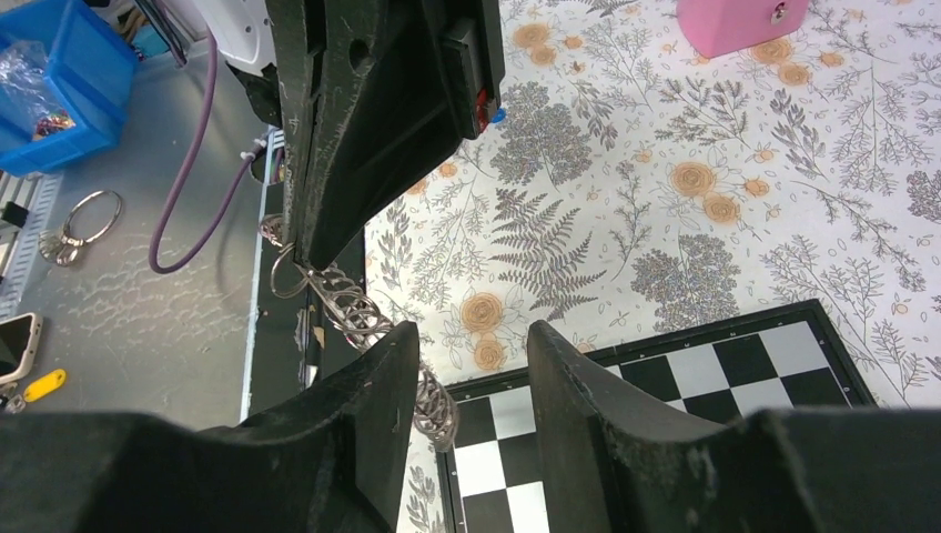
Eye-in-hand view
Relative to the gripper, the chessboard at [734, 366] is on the right.
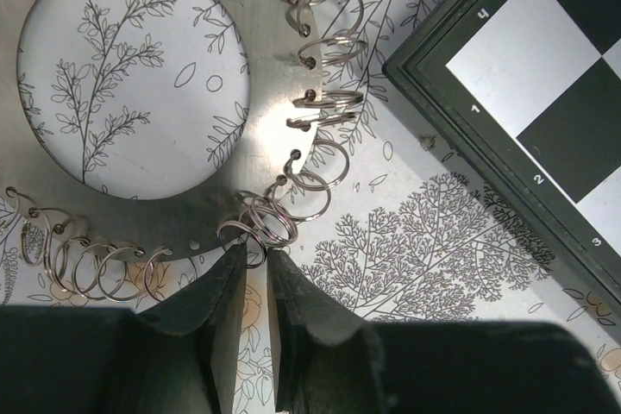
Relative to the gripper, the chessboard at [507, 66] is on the right.
